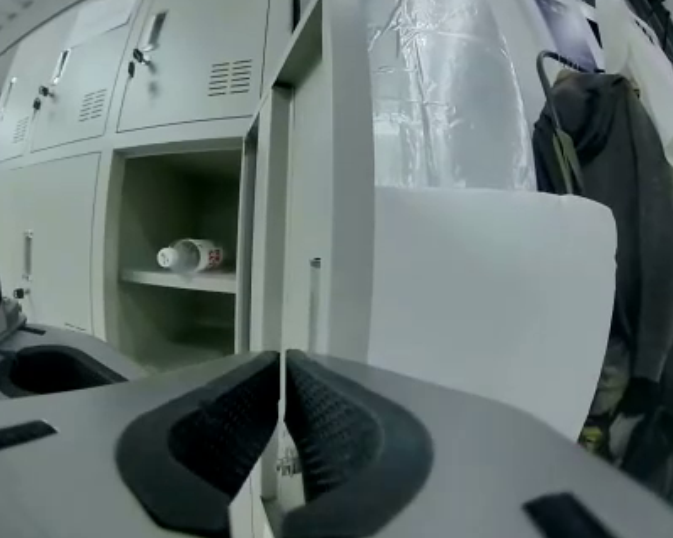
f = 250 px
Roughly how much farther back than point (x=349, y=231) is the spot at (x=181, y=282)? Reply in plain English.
From the camera, the spot at (x=181, y=282) is more distant than point (x=349, y=231) by 26.0 cm.
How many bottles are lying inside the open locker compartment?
Just one
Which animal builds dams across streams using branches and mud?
The beaver
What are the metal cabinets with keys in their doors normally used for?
Storing personal belongings securely
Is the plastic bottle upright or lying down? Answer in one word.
Lying
